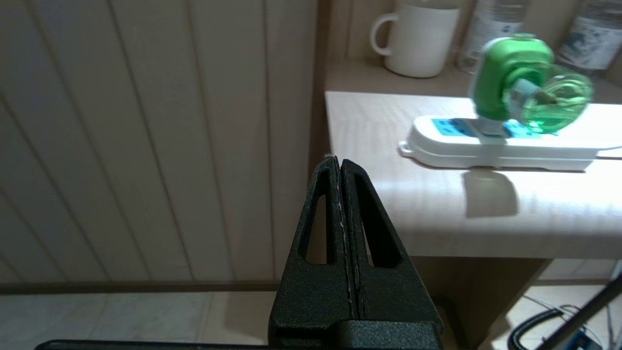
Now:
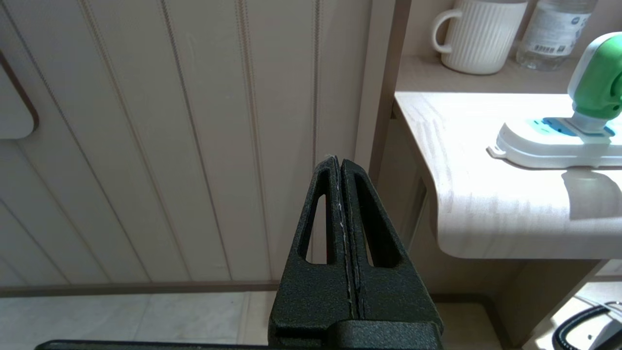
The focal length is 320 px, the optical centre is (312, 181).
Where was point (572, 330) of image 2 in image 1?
[526, 333]
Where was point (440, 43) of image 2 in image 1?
[381, 45]
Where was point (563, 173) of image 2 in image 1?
[465, 172]
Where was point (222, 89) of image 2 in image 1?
[173, 86]
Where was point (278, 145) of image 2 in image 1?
[232, 144]
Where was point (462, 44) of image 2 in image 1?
[401, 48]
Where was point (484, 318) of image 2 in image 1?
[444, 320]
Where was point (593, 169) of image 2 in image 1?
[493, 169]
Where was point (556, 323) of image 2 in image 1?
[512, 326]
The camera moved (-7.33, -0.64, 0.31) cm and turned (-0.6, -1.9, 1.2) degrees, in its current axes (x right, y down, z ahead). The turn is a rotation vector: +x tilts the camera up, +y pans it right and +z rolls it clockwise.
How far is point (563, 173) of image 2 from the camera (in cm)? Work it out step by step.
In image 1: (465, 172)
Lens distortion: small
With the camera's turn undone = (465, 172) rotated by (0.6, 1.9, -1.2) degrees = (478, 165)
Shift in x = 478 - 563 = -85 px
Pixels from centre = 478 - 312 = 166 px
Depth = (focal length * move right - pixels from centre * move ahead) / shift = (320 * (-7.33) - 166 * 0.31) / (-85) = (-2345.6 - 51.46) / (-85) = -2397.06 / (-85) = 28.2 cm
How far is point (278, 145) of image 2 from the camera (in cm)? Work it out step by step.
In image 1: (232, 144)
Lens distortion: small
With the camera's turn undone = (232, 144) rotated by (0.6, 1.9, -1.2) degrees = (242, 142)
Shift in x = 242 - 278 = -36 px
Pixels from centre = 242 - 312 = -70 px
Depth = (focal length * move right - pixels from centre * move ahead) / shift = (320 * (-7.33) - (-70) * 0.31) / (-36) = (-2345.6 - (-21.7)) / (-36) = -2323.9 / (-36) = 64.6 cm
